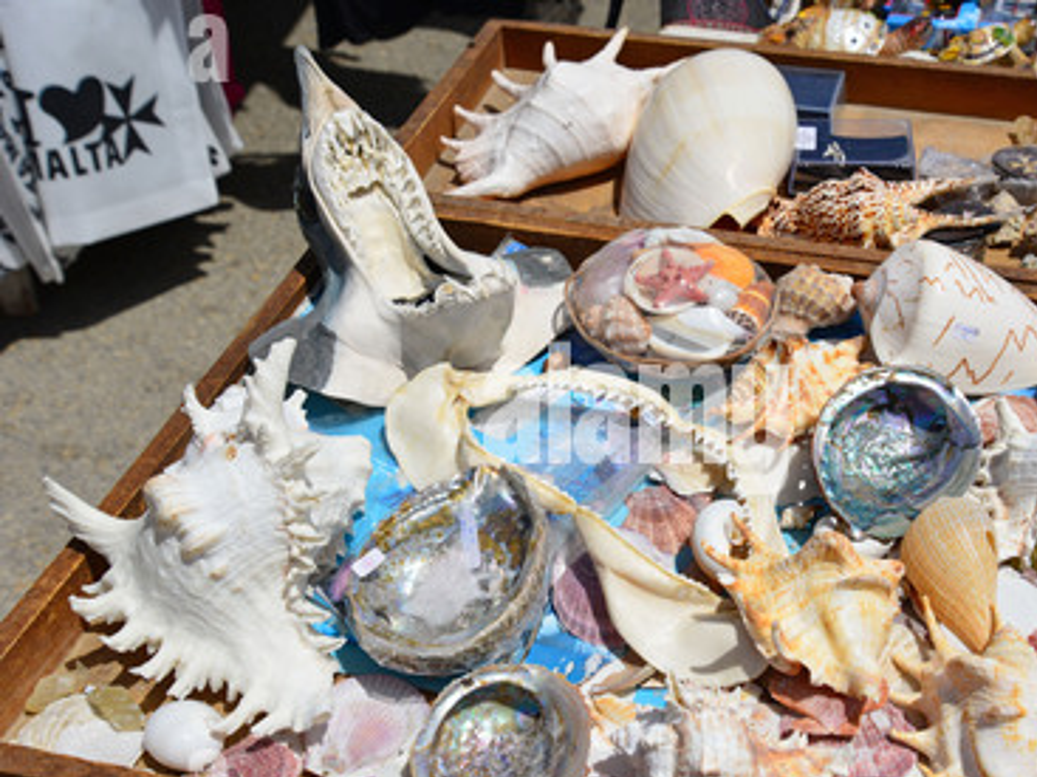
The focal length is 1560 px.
How wide does the large conch shell at (233,555) measure, in centimeters? Round it.
Answer: 20 cm
Could you tell me how far apart the large conch shell at (233,555) and the wooden tray at (866,89) really are, in centimeters? Round it.
Answer: 65 cm
How far from the camera would you say the large conch shell at (233,555) is, in centimeters? Round it.
Answer: 78 cm
What depth would a depth sensor at the camera report for the wooden tray at (866,89), in centimeters? Round it.
Answer: 119 cm
